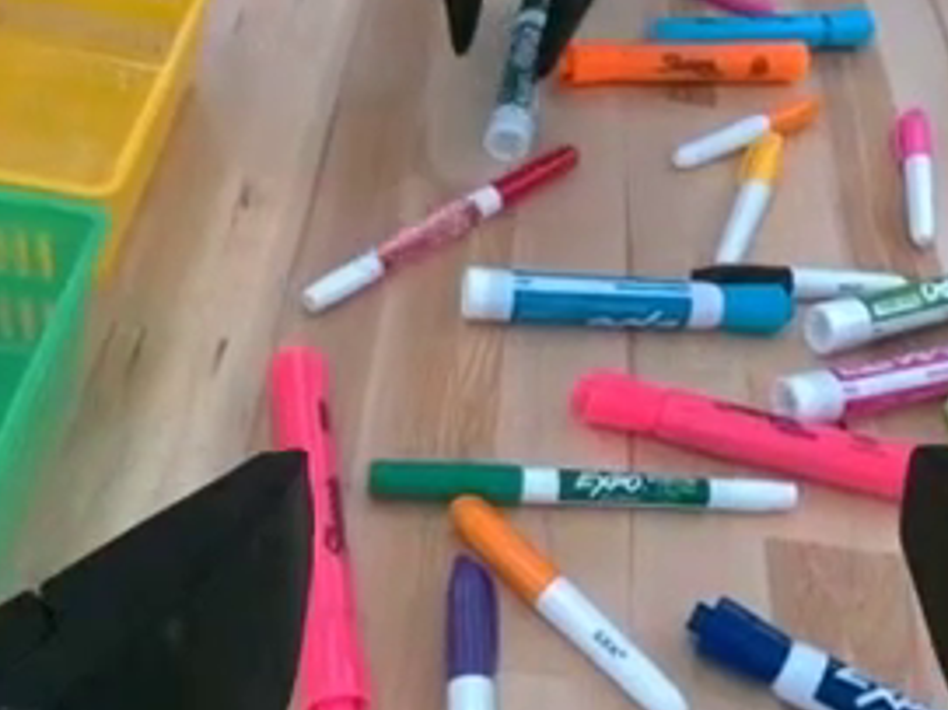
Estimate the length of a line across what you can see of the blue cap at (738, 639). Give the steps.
True size ≈ 2.8 cm
Opposite edges: (691, 616), (781, 661)
Size in the image = sqrt((781 - 691)^2 + (661 - 616)^2) = 101 px
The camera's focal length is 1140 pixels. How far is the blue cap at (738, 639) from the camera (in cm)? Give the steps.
Depth = focal length * true size / size in the image = 1140 * 2.8 / 101 = 31.6 cm
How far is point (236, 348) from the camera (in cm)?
37.9
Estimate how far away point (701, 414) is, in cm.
37.1
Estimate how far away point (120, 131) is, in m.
0.44
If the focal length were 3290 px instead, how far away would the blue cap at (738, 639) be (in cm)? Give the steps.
Depth = focal length * true size / size in the image = 3290 * 2.8 / 101 = 91.2 cm
